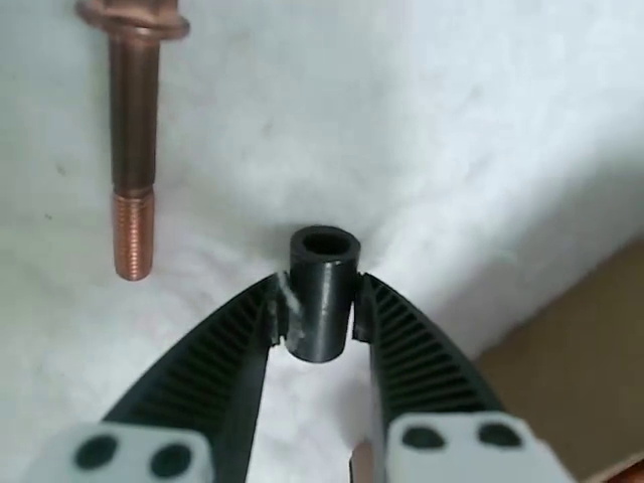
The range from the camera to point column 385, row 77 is 11.7 centimetres.
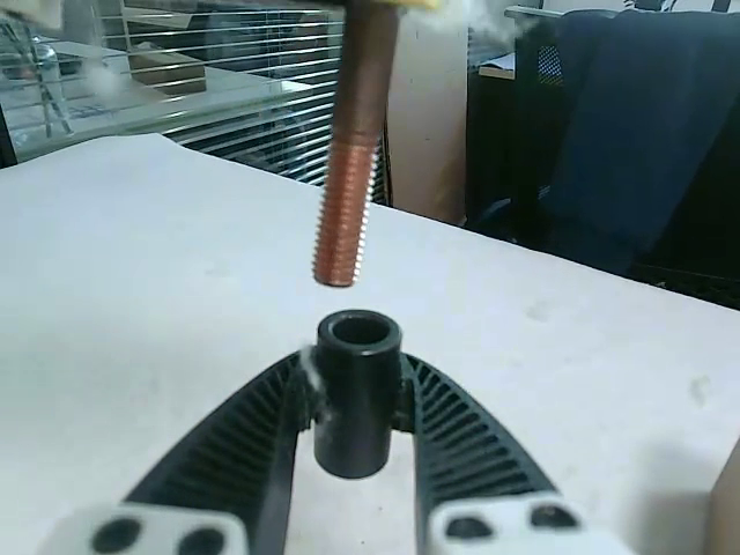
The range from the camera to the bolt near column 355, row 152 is 9.0 centimetres.
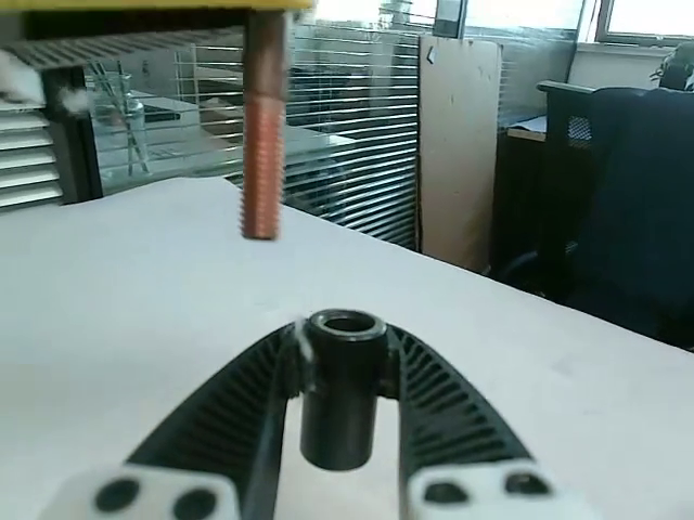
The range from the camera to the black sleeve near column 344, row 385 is 12.0 centimetres.
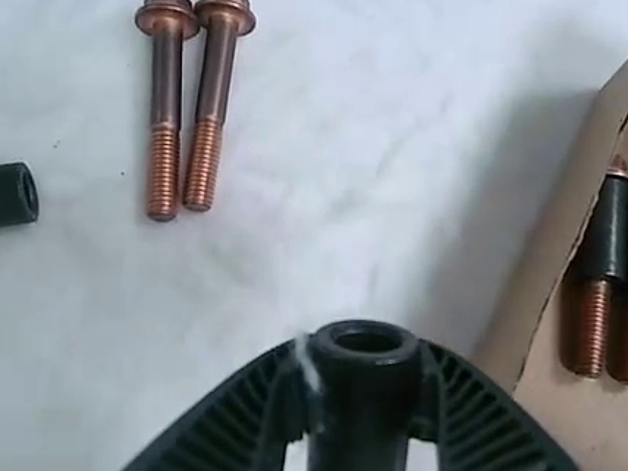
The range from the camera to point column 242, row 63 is 24.1 centimetres.
